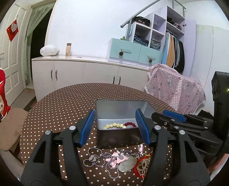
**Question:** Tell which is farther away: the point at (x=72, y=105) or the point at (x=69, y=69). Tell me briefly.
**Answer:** Farther: the point at (x=69, y=69)

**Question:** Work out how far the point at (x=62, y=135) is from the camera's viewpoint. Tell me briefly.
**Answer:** Maybe 6.1 cm.

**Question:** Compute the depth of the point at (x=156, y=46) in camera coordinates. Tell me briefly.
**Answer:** Somewhere near 107.8 cm.

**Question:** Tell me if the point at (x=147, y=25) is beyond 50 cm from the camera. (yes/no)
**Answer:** Yes.

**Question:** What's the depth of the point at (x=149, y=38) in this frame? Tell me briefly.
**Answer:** 98.8 cm or so.

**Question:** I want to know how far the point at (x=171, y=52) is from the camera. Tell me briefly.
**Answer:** Maybe 99.5 cm.

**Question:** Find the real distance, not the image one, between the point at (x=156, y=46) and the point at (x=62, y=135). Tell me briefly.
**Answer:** Looks like 136.7 cm.

